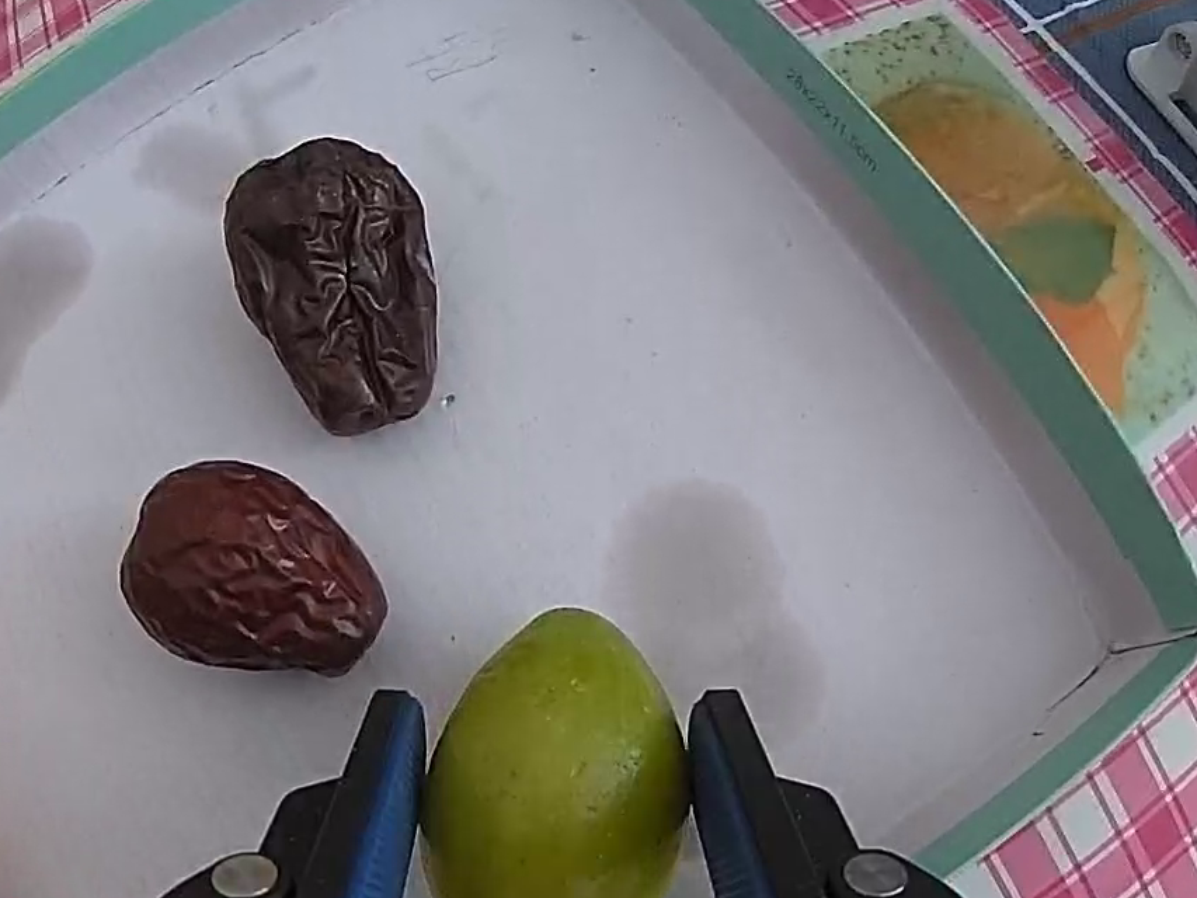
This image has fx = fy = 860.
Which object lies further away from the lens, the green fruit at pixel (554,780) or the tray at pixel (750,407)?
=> The tray lies farther out.
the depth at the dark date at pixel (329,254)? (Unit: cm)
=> 14.0 centimeters or so.
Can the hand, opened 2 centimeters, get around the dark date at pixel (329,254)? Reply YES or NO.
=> NO
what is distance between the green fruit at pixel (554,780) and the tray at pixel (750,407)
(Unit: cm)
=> The distance is about 8.0 centimeters.
